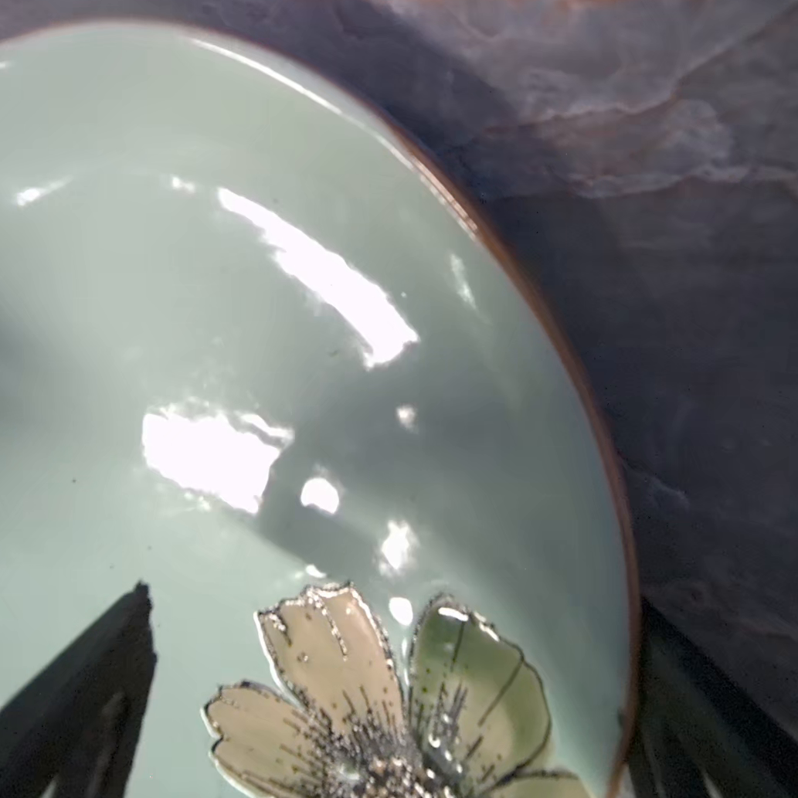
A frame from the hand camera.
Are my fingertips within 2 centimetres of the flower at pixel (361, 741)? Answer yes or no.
no

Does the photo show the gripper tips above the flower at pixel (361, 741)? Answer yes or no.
yes

